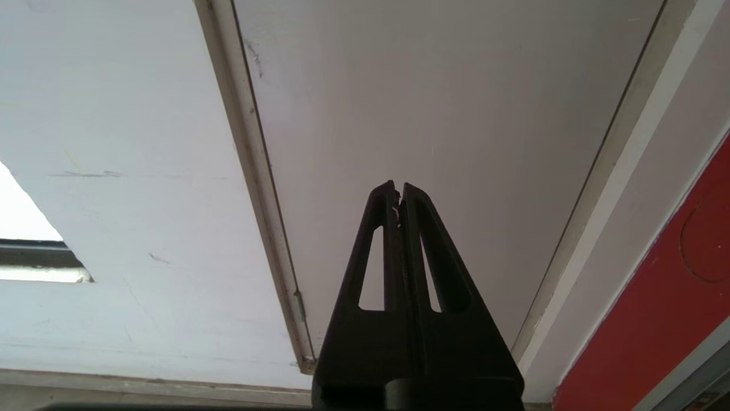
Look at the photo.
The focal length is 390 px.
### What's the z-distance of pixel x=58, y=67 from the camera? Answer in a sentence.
The distance between the lens and pixel x=58, y=67 is 0.514 meters.

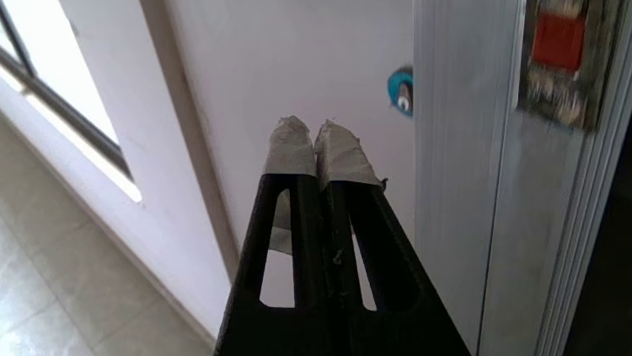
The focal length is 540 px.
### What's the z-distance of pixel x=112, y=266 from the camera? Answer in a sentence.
The distance between the lens and pixel x=112, y=266 is 2.046 meters.

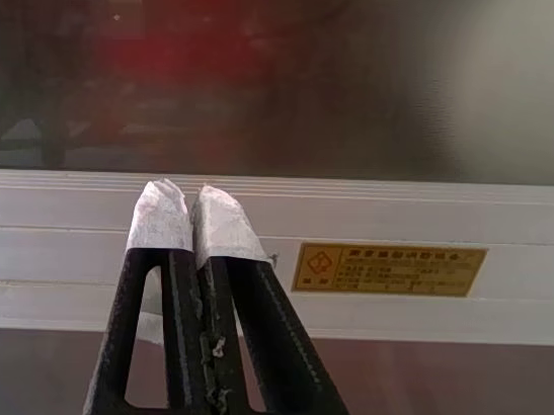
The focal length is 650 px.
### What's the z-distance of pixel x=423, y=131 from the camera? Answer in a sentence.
The distance between the lens and pixel x=423, y=131 is 0.299 meters.

